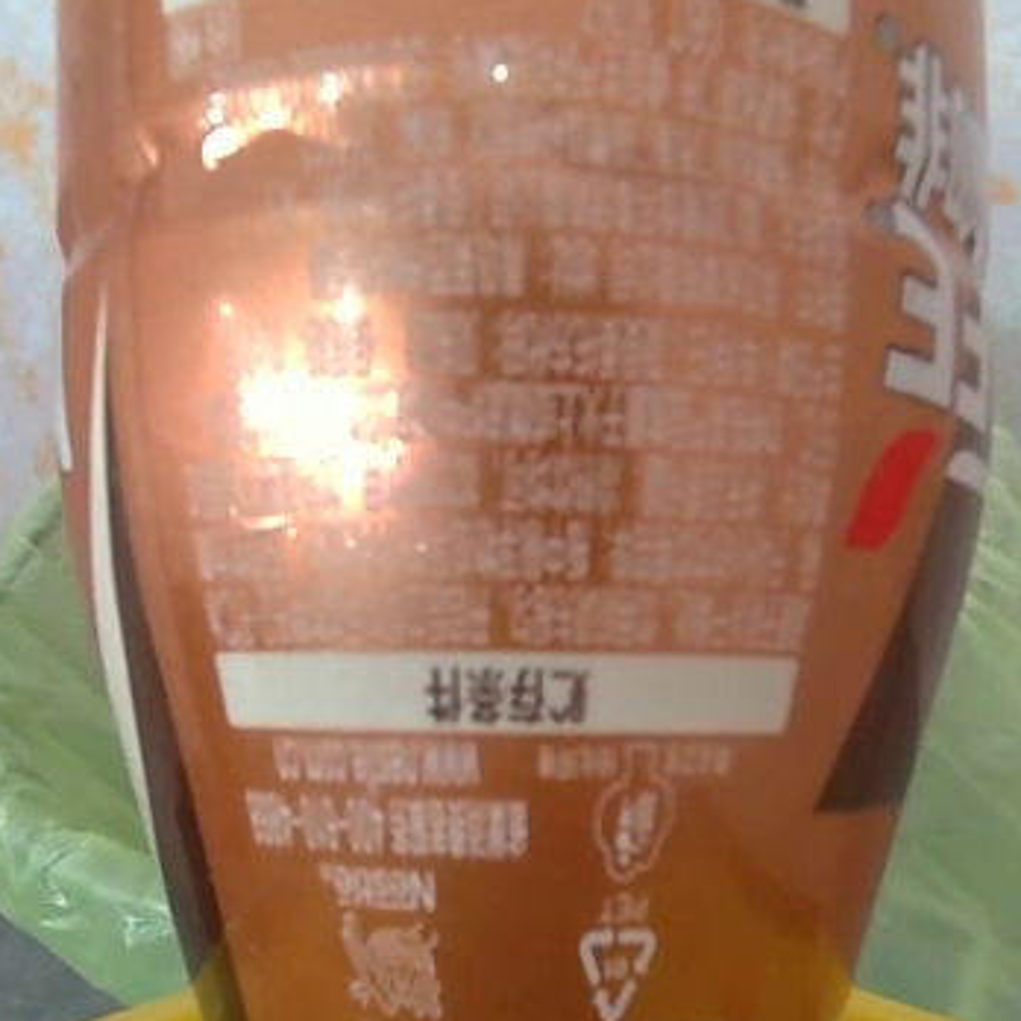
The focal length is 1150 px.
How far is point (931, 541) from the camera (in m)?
0.062
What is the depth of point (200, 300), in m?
0.055
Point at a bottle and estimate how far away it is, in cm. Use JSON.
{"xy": [526, 406], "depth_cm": 5.2}
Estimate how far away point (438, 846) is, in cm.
5.4
